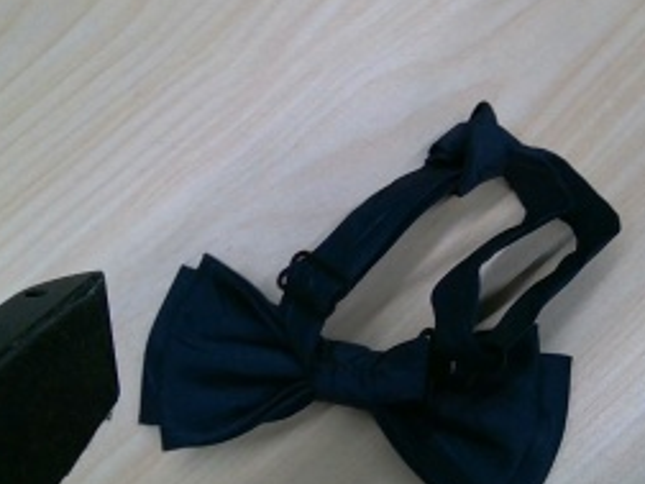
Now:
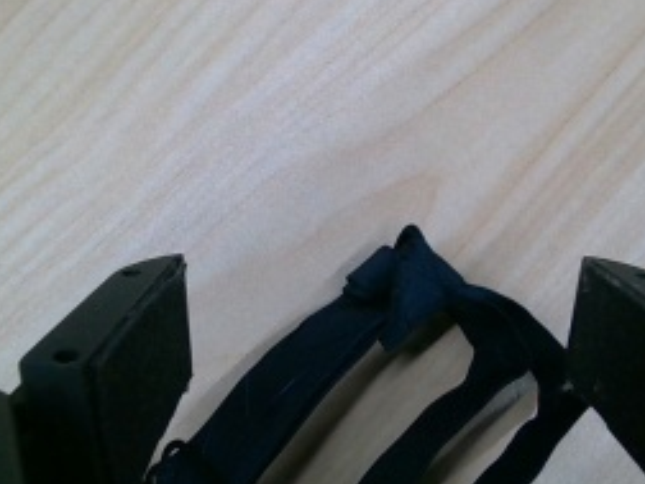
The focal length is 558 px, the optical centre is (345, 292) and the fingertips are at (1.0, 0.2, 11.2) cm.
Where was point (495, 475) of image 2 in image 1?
[540, 288]
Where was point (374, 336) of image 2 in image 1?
[450, 185]
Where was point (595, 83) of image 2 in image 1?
[627, 14]
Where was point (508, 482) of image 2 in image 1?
[548, 289]
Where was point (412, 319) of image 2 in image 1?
[482, 172]
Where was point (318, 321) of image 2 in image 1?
[405, 179]
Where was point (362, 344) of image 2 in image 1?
[441, 190]
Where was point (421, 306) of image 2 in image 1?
[488, 161]
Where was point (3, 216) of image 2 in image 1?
[167, 107]
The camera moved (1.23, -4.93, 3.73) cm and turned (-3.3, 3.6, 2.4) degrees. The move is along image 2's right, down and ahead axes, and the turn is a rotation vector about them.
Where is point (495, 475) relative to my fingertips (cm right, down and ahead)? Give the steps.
In image 1: (540, 288)
Lens distortion: small
With the camera's turn undone = (540, 288) rotated by (3.3, -3.6, -2.4) degrees = (501, 249)
Parallax in y = 249 - 475 = -226 px
Pixels from centre = 249 - 292 = -43 px
Depth = (focal length * move down - pixels from centre * move ahead) / parallax = (558 * (-4.93) - (-43) * 3.73) / (-226) = (-2750.94 - (-160.39)) / (-226) = -2590.55 / (-226) = 11.5 cm
Right of the camera = (x - centre x) * depth / focal length = (495 - 345) * 11.5 / 558 = 3.1 cm
Down from the camera = (y - centre y) * depth / focal length = (475 - 292) * 11.5 / 558 = 3.8 cm
From the fingertips = (right, down, depth) - fingertips = (3.1, 3.8, 11.5) - (1.0, 0.2, 11.2) = (2.1, 3.6, 0.3) cm
Between the fingers? no
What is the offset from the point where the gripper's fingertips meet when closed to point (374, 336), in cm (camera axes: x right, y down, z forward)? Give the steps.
In image 1: (450, 185)
Lens distortion: small
With the camera's turn undone = (450, 185) rotated by (3.3, -3.6, -2.4) degrees = (410, 149)
Parallax in y = 149 - 336 = -187 px
Pixels from centre = 149 - 292 = -143 px
Depth = (focal length * move down - pixels from centre * move ahead) / parallax = (558 * (-4.93) - (-143) * 3.73) / (-187) = (-2750.94 - (-533.39)) / (-187) = -2217.55 / (-187) = 11.9 cm
Right of the camera = (x - centre x) * depth / focal length = (374 - 345) * 11.9 / 558 = 0.6 cm
Down from the camera = (y - centre y) * depth / focal length = (336 - 292) * 11.9 / 558 = 0.9 cm
From the fingertips = (right, down, depth) - fingertips = (0.6, 0.9, 11.9) - (1.0, 0.2, 11.2) = (-0.4, 0.7, 0.7) cm
Between the fingers? yes
